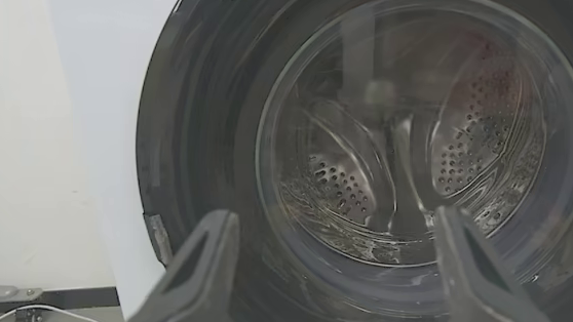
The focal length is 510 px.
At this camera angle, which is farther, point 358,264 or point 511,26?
point 358,264

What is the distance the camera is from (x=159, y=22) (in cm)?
42.9

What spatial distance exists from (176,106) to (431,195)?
261mm

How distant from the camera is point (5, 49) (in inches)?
41.48

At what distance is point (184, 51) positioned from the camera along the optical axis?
0.407 metres

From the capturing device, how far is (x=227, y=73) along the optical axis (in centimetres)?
42.0

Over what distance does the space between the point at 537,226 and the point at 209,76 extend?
34.6 cm

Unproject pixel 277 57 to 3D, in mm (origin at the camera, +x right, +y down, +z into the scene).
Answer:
(-7, -85, 429)

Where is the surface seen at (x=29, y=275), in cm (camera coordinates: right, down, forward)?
(-59.1, 26.7, 121.2)

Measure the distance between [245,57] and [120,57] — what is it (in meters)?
0.106

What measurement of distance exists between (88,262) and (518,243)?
3.239 ft

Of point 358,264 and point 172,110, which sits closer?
point 172,110

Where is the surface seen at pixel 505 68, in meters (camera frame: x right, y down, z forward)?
(0.198, -0.085, 0.443)

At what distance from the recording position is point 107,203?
0.479 metres

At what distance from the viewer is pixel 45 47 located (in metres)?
1.039

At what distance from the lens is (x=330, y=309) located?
0.489 m

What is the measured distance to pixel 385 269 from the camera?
527 millimetres

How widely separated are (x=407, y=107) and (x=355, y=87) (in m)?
0.053

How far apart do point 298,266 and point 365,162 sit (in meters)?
0.123

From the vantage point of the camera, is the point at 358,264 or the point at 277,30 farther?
the point at 358,264

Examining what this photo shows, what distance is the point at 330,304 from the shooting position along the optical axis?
0.492 m
